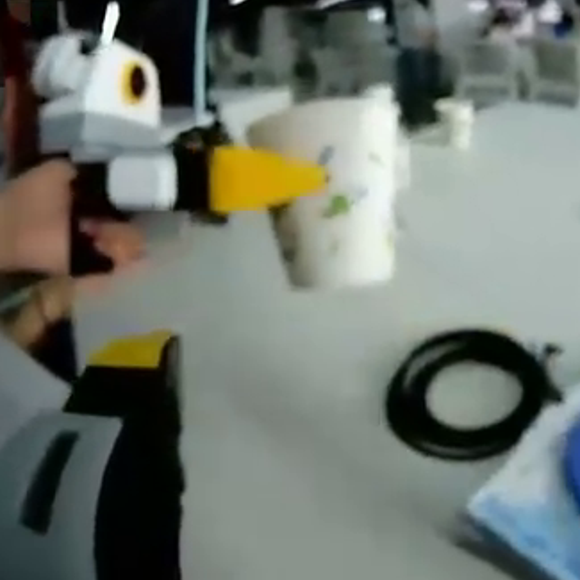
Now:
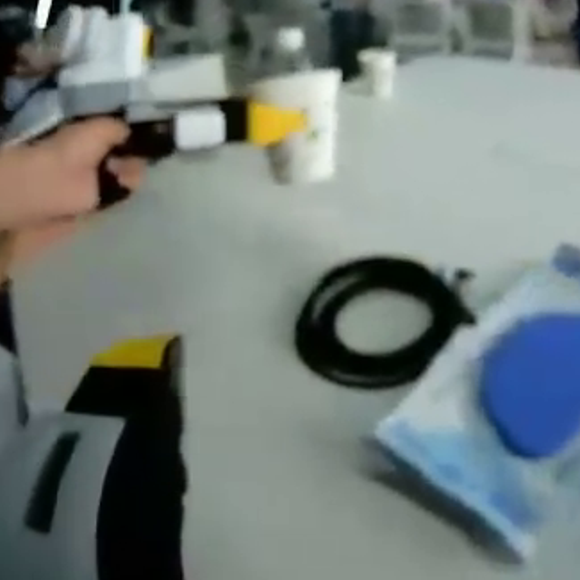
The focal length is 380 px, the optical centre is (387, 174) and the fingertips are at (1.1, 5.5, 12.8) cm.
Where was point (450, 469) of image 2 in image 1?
[535, 540]
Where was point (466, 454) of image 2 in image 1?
[550, 526]
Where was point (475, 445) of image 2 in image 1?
[558, 518]
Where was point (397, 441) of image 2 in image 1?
[487, 515]
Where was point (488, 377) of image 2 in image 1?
[572, 452]
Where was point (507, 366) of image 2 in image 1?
out of view
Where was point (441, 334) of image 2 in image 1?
[531, 410]
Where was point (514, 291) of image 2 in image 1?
out of view
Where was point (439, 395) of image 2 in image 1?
[528, 469]
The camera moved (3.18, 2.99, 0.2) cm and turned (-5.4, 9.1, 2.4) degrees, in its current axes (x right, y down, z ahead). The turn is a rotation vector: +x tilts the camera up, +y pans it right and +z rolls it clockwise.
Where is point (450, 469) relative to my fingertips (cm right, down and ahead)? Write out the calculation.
Same point in image 1: (535, 540)
Lens distortion: too large to triangulate
Depth ≈ 13.5 cm
Right of the camera ≈ 2.9 cm
Down from the camera ≈ 13.6 cm
Offset = (right, down, depth) − fingertips = (2.9, 13.6, 13.5) − (1.1, 5.5, 12.8) = (1.8, 8.1, 0.7) cm
Between the fingers? no
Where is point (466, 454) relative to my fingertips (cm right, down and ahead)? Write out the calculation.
Same point in image 1: (550, 526)
Lens distortion: too large to triangulate
Depth ≈ 14.9 cm
Right of the camera ≈ 3.9 cm
Down from the camera ≈ 14.0 cm
Offset = (right, down, depth) − fingertips = (3.9, 14.0, 14.9) − (1.1, 5.5, 12.8) = (2.8, 8.5, 2.1) cm
Between the fingers? no
